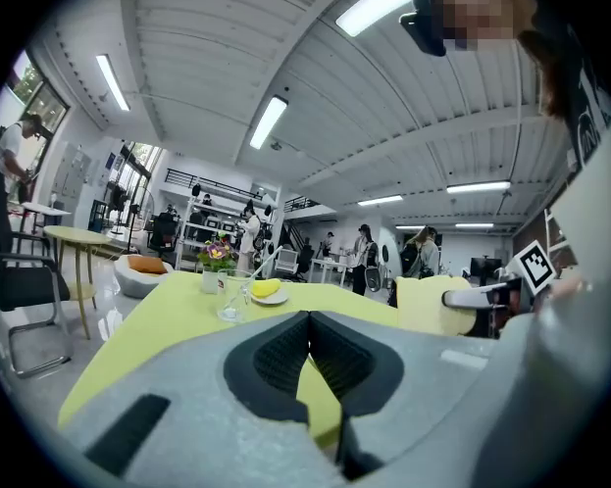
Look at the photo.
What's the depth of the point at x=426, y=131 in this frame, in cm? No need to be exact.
141 centimeters

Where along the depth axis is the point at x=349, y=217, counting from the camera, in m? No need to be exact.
5.52 meters

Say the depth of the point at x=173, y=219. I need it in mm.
2646 millimeters

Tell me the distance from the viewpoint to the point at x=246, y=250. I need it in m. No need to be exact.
2.28 meters

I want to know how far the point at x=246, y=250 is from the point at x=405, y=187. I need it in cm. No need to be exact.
388 centimeters

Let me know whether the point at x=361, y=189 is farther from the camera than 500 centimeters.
no

